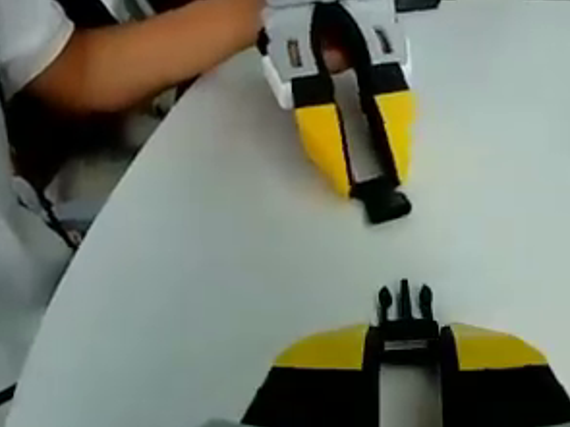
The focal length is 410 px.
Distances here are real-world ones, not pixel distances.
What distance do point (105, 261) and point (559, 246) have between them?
0.23m

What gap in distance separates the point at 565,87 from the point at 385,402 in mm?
289

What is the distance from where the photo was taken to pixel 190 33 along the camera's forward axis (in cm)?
34.4

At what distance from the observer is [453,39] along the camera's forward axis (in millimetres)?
403

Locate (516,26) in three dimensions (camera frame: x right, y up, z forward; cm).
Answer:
(28.9, 24.2, 42.4)

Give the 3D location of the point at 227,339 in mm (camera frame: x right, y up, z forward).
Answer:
(-25, -49, 156)

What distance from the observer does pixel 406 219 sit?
18.6cm

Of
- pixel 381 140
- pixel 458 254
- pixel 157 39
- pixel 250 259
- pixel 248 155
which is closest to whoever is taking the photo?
pixel 458 254

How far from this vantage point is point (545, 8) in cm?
49.9

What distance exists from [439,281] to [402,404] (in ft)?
0.18

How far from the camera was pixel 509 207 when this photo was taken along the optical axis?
0.570 ft

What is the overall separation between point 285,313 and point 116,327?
0.260 feet

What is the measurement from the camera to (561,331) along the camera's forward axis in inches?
4.62

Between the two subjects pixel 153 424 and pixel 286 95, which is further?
pixel 286 95

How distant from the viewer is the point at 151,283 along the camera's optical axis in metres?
0.19

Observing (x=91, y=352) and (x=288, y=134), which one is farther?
(x=288, y=134)

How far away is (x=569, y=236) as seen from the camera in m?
0.15

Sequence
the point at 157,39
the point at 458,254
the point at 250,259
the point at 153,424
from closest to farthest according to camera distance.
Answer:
the point at 153,424 → the point at 458,254 → the point at 250,259 → the point at 157,39

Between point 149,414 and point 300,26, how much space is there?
221mm

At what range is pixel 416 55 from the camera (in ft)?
1.22

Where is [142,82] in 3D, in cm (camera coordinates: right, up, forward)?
(-14.6, 11.8, 36.9)

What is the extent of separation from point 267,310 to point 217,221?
0.230ft

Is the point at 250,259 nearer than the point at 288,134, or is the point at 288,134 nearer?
the point at 250,259
